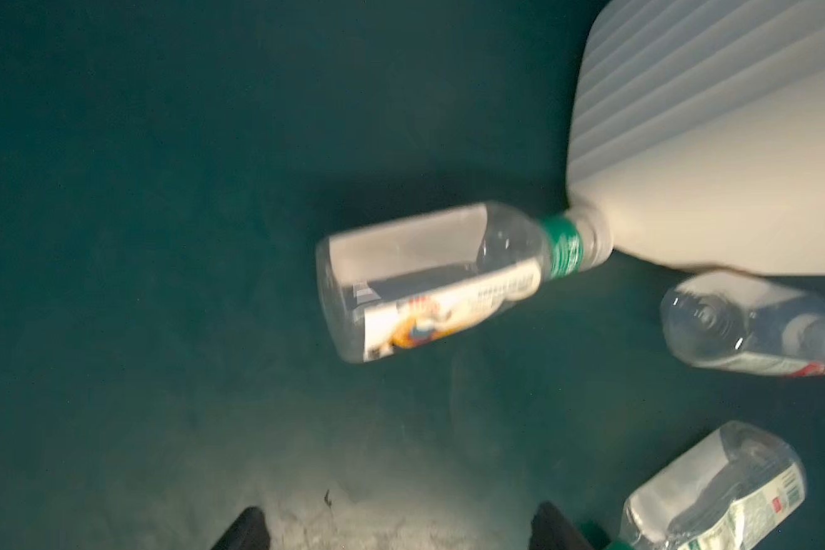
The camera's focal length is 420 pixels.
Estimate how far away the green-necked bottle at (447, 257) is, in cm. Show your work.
Actual size ≈ 6.6 cm
Opposite edges: (437, 212), (465, 328)
Size in pixels = √((465 - 437)² + (328 - 212)²) = 119 px
Depth = focal length · actual size / size in pixels = 420 · 6.6 / 119 = 23.3 cm
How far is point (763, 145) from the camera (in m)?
0.193
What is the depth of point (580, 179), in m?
0.310
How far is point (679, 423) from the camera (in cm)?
37.0
